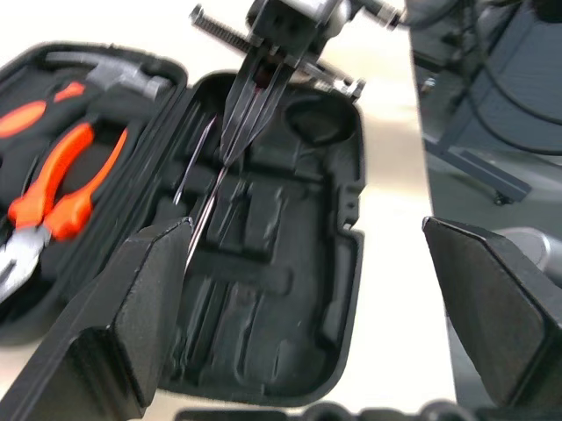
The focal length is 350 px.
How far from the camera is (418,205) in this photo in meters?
0.266

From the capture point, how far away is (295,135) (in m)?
0.267

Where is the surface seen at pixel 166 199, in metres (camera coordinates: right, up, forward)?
(-0.073, 0.008, 0.219)

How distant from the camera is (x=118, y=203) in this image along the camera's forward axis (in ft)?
0.671

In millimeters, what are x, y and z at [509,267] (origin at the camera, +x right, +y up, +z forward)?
(45, -11, 68)

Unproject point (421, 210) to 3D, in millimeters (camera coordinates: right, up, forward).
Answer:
(107, 1, 264)

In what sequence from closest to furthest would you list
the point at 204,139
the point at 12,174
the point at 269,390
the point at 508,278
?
the point at 508,278, the point at 269,390, the point at 12,174, the point at 204,139

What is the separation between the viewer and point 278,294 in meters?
0.204

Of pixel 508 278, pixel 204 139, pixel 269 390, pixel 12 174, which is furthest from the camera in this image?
pixel 204 139

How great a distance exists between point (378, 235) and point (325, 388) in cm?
11.9

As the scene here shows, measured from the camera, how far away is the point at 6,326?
0.517 feet

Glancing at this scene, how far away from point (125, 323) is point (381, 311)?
0.587 ft

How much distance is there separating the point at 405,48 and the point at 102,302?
453mm

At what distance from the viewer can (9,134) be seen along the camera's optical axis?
225mm

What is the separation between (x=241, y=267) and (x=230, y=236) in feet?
0.066

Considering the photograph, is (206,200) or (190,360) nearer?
(190,360)

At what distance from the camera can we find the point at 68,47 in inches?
11.36

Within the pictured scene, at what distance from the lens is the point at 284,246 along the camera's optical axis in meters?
0.225

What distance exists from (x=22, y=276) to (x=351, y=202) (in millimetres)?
188

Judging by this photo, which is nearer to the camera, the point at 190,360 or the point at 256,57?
the point at 190,360

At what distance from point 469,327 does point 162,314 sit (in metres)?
0.070

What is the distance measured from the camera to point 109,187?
0.209 meters
